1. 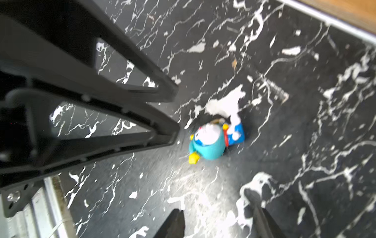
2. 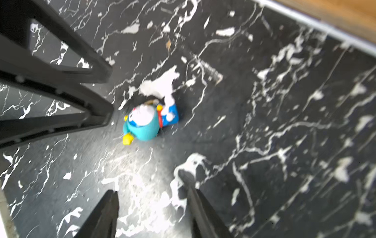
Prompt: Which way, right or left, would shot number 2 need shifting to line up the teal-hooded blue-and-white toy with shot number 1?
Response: right

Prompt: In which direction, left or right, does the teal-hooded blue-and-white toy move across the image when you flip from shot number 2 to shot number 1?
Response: right

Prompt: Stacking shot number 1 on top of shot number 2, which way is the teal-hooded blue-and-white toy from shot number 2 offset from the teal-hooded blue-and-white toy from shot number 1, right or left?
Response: left

